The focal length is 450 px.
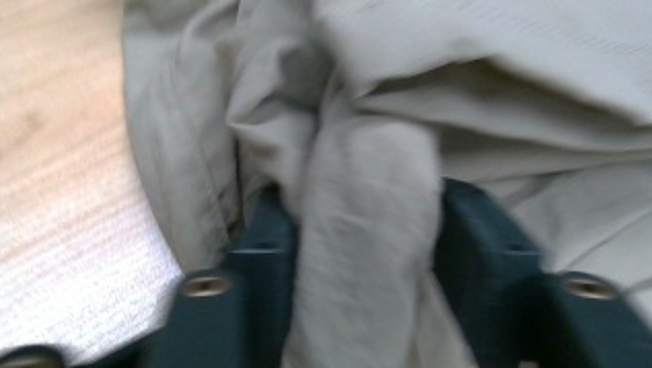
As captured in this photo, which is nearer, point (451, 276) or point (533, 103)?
point (451, 276)

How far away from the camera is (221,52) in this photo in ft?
0.446

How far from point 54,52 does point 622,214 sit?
0.203 metres

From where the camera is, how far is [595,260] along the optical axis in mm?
141

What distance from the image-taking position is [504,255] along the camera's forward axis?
74 millimetres

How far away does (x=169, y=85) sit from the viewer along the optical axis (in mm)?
134

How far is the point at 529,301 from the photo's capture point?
0.074 metres

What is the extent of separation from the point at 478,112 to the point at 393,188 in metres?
0.034

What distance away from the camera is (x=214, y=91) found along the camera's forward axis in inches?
5.17

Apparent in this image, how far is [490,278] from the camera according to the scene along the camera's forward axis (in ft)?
0.242

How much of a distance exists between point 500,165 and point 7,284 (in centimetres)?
13.8

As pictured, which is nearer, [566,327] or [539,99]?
[566,327]

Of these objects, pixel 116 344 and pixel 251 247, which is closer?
pixel 251 247

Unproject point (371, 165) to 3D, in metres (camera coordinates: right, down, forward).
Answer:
(0.009, -0.004, 0.089)

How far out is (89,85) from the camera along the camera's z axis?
0.148 meters

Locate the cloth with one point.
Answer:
[506, 35]

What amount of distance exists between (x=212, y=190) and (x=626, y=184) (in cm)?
14.4

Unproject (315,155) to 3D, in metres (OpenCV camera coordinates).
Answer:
(-0.002, -0.006, 0.093)
